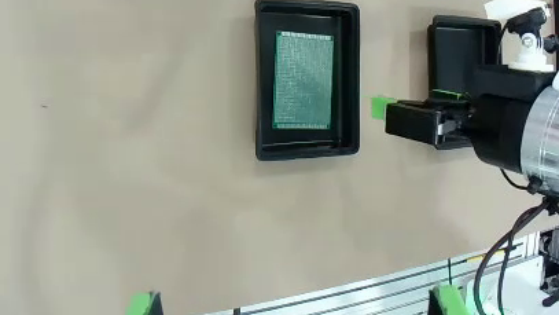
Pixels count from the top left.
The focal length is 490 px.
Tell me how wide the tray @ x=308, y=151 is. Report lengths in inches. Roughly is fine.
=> approx. 5 in
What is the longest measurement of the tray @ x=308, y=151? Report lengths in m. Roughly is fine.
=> approx. 0.19 m
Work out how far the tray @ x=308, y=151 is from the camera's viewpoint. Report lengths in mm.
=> approx. 601 mm
